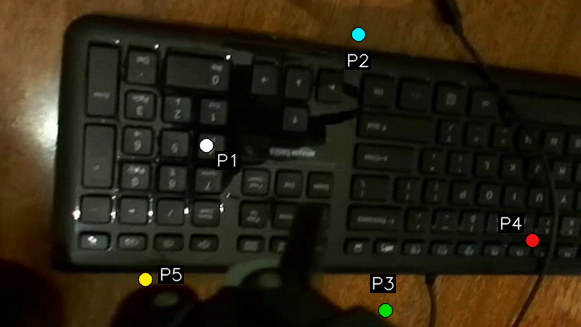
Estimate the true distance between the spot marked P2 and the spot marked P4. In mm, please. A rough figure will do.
Looks like 183 mm.

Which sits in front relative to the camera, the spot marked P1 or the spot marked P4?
The closer one is the spot marked P1.

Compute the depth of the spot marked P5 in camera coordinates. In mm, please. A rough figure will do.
Depth: 360 mm.

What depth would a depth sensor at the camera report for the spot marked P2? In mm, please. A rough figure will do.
The spot marked P2 sits about 346 mm away.

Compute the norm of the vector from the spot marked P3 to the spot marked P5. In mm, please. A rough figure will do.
Estimated: 158 mm.

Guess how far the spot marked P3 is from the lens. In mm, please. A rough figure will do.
Roughly 391 mm.

